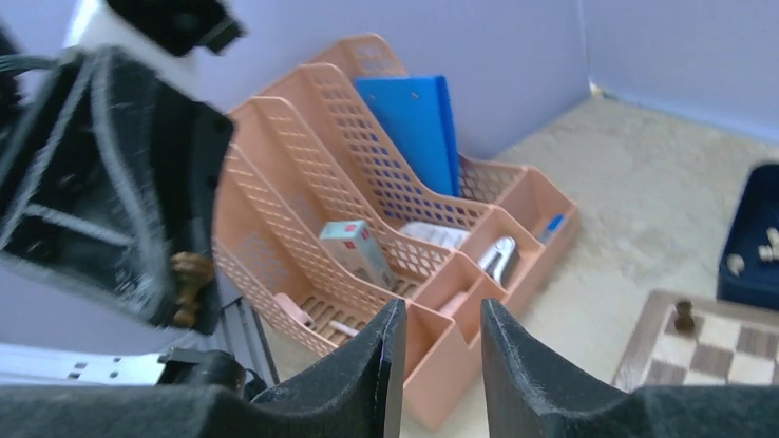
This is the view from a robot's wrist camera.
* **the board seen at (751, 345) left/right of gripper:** right
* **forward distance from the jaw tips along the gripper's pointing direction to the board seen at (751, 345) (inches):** 4
